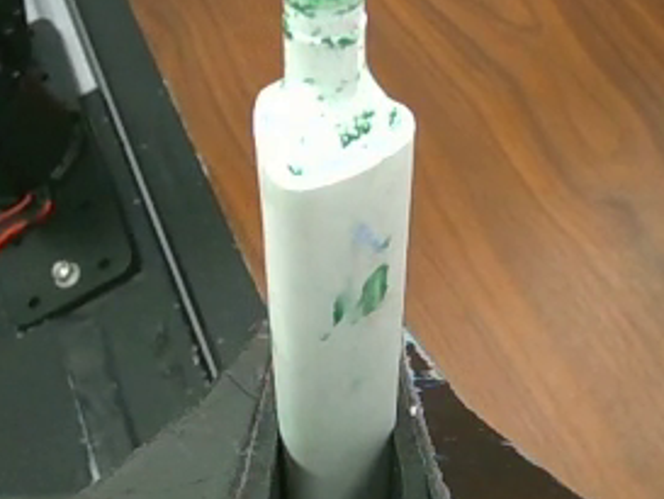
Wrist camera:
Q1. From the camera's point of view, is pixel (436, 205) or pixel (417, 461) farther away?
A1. Pixel (436, 205)

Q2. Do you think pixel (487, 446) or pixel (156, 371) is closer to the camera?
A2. Pixel (487, 446)

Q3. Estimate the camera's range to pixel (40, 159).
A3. 489 mm

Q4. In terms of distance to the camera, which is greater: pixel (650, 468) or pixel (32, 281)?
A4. Pixel (32, 281)

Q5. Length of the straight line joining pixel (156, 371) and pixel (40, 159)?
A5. 130 mm

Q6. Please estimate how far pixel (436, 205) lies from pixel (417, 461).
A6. 357 mm

